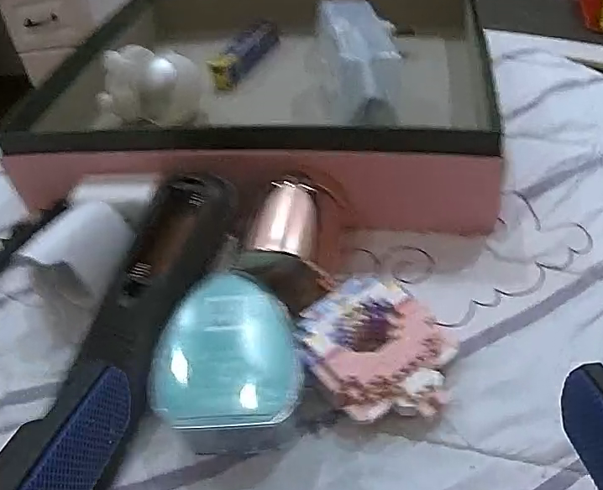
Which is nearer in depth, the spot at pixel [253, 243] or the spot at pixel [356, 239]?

the spot at pixel [253, 243]

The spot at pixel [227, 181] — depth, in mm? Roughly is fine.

231 mm

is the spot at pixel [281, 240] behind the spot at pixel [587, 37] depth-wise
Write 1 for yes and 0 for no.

0

